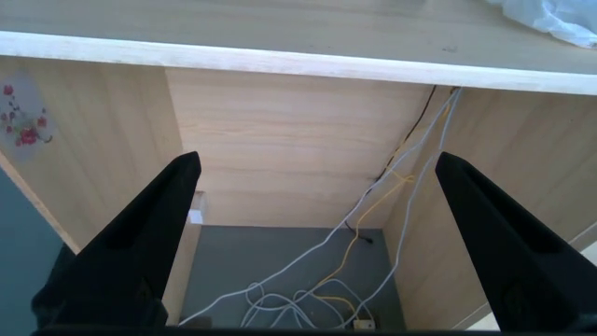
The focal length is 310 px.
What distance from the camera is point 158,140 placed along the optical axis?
759 mm

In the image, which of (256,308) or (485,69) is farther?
(256,308)

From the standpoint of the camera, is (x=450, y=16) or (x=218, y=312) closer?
(x=450, y=16)

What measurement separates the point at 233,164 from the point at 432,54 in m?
0.847

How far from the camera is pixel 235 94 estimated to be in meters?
0.840

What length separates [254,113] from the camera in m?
0.885

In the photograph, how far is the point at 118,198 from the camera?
57.2 cm

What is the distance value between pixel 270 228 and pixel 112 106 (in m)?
0.833

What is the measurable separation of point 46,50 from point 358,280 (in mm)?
1136

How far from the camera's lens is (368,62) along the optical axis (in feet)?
0.711

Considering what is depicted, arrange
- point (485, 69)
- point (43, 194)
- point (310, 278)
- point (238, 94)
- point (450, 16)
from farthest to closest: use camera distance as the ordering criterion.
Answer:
point (310, 278)
point (238, 94)
point (43, 194)
point (450, 16)
point (485, 69)

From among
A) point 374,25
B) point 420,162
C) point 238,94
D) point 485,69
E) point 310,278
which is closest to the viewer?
point 485,69

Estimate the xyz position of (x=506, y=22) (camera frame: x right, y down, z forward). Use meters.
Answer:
(0.225, -0.165, 0.338)

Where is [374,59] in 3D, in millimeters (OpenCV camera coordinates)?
(53, -80, 217)

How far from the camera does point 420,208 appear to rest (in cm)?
100.6

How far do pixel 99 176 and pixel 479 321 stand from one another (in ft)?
2.814

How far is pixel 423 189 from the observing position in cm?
98.8

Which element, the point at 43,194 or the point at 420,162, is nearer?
the point at 43,194

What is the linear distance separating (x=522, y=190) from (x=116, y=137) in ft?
2.576

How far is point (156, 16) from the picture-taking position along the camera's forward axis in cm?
25.5

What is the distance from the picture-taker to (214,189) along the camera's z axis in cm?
110.8

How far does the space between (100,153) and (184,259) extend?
638mm

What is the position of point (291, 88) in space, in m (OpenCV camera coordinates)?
(-0.019, -0.230, 0.832)
